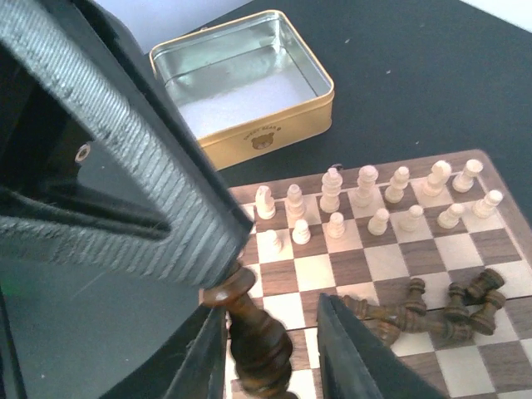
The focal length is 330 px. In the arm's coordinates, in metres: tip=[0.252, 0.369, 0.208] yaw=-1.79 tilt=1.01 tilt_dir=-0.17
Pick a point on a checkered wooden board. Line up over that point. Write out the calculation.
Checkered wooden board: pixel (362, 265)
Spot straight below the gripper: (272, 313)
Error right in the image ≈ 0.064 m
Error up in the image ≈ 0.077 m
Image right, in the arm's axes = (cos(yaw), sin(yaw)) = (cos(-1.79), sin(-1.79)) = (-0.217, -0.976)
Image up, in the arm's axes = (-sin(yaw), cos(yaw)) = (0.976, -0.217)
Move = error right × image right + error up × image up = 0.064 × (-0.217, -0.976) + 0.077 × (0.976, -0.217) = (0.061, -0.079) m
New position = tip + move = (0.252, 0.369) + (0.061, -0.079) = (0.313, 0.290) m
Length of the move = √(0.061² + (-0.079)²) = 0.100 m
Lined up before moving (within 0.02 m)? 0.100 ≥ 0.02, so no
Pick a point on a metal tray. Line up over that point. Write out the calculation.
Metal tray: pixel (237, 72)
Spot straight below the gripper: (272, 313)
Error right in the image ≈ -0.061 m
Error up in the image ≈ 0.372 m
Image right, in the arm's axes = (cos(yaw), sin(yaw)) = (cos(-1.79), sin(-1.79)) = (-0.217, -0.976)
Image up, in the arm's axes = (-sin(yaw), cos(yaw)) = (0.976, -0.217)
Move = error right × image right + error up × image up = -0.061 × (-0.217, -0.976) + 0.372 × (0.976, -0.217) = (0.376, -0.021) m
New position = tip + move = (0.252, 0.369) + (0.376, -0.021) = (0.628, 0.348) m
Length of the move = √(0.376² + (-0.021)²) = 0.377 m
Lined up before moving (within 0.02 m)? 0.377 ≥ 0.02, so no
